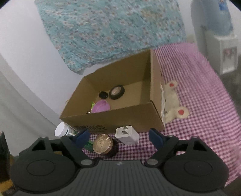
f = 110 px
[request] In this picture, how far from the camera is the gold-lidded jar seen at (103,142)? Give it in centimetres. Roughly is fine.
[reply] about 27 cm
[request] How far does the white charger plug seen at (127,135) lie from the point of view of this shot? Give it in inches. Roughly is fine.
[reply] about 9 in
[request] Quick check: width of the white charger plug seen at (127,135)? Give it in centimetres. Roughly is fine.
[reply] about 6 cm
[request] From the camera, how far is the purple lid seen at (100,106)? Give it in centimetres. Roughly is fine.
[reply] about 42 cm
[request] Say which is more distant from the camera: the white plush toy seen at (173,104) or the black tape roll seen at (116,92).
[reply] the black tape roll
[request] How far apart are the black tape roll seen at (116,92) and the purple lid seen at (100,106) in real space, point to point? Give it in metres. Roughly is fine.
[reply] about 0.08 m
